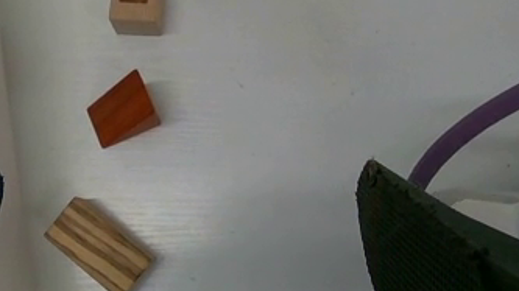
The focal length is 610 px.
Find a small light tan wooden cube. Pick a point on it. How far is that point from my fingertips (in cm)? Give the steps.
Where the fingertips would meet: pixel (174, 170), depth ≈ 14.9 cm
Small light tan wooden cube: pixel (134, 2), depth ≈ 38.8 cm
Ahead = object depth − fingertip depth = 38.8 − 14.9 = 23.9 cm
Right of the fingertips ≈ -3.5 cm
Down from the fingertips ≈ -8.0 cm
Distance = √(ahead² + right² + down²) = √(23.9² + (-3.5)² + (-8.0)²) = 25.4 cm
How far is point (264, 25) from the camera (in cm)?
41.2
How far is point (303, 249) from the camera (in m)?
0.379
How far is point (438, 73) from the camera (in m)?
0.399
